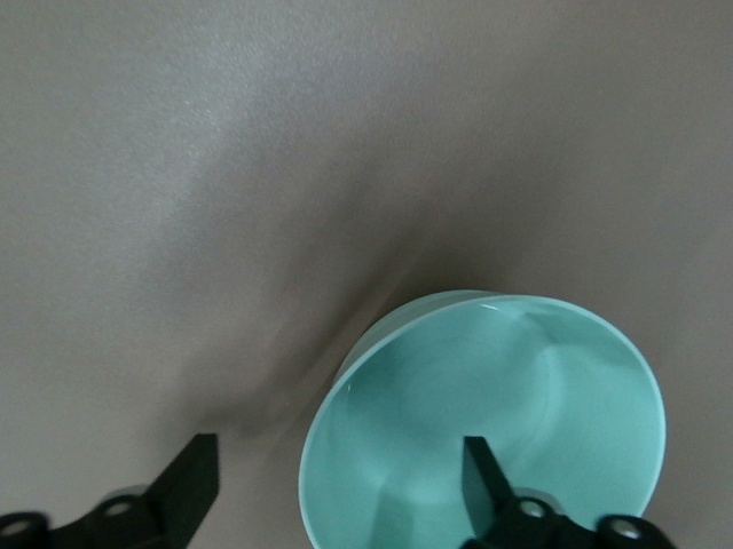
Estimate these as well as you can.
can u tell if the pale green bowl at (481, 424) is left or right of gripper
[A] left
[B] right

B

How far does the hand need to go straight ahead to be even with the pale green bowl at (481, 424)?

1 inch

